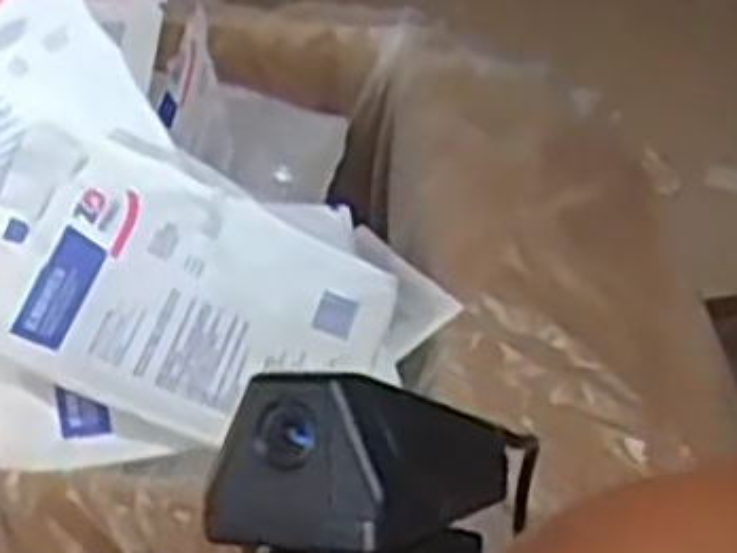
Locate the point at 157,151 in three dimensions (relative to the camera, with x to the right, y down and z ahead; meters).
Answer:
(-0.106, -0.063, 0.704)

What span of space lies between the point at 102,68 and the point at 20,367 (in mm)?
174

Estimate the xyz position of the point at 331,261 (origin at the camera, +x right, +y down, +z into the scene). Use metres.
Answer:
(-0.019, -0.007, 0.706)

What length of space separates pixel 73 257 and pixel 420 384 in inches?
6.96

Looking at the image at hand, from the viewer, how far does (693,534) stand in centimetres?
29.4

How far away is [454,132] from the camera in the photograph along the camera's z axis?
84.8cm

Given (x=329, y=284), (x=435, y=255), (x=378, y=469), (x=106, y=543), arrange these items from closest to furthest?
(x=378, y=469) < (x=106, y=543) < (x=329, y=284) < (x=435, y=255)

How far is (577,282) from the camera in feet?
2.60

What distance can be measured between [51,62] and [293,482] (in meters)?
0.53

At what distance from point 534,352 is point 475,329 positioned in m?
0.03

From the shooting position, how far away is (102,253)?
0.66 meters

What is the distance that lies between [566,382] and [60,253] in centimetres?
25.6

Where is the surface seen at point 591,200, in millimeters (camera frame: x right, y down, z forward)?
(139, -48, 884)

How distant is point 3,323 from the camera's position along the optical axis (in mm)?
628

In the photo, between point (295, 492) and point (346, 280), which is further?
point (346, 280)

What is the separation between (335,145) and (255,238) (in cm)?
29.6

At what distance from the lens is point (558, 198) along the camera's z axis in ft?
2.82

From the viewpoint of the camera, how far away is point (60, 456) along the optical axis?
612 mm

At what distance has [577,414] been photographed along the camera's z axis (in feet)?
2.27

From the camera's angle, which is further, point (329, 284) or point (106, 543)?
point (329, 284)

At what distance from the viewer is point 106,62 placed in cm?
71.7

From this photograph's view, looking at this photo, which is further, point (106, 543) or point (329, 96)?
point (329, 96)

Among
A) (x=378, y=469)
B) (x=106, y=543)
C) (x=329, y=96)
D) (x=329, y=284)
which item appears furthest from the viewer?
(x=329, y=96)
